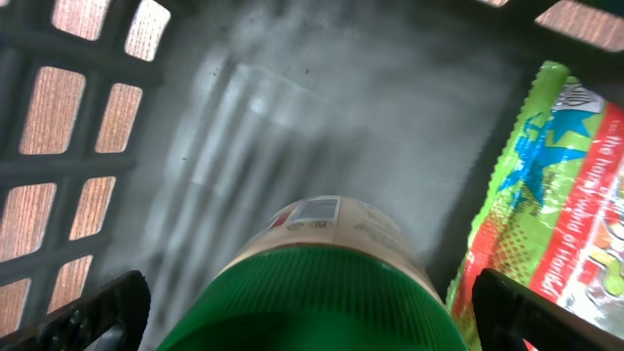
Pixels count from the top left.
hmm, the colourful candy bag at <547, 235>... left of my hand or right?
From what I can see, right.

